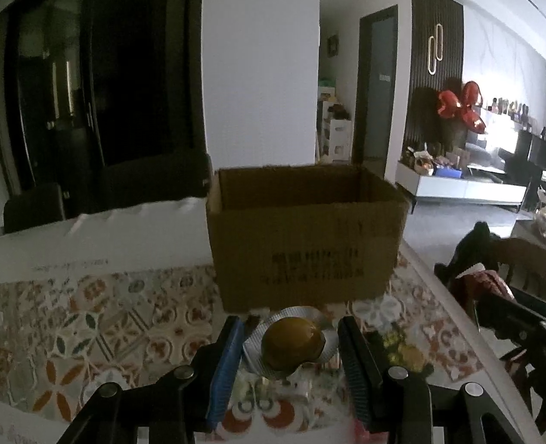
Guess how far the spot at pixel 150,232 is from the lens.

Around 0.543 m.

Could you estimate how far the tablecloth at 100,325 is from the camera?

0.312 m or so.

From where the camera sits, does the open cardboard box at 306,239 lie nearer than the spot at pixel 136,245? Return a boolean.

True

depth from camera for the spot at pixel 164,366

I'd estimate 0.263 m.

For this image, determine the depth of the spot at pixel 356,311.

Looks like 0.335 m.

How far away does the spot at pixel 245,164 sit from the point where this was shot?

Around 1.443 m.

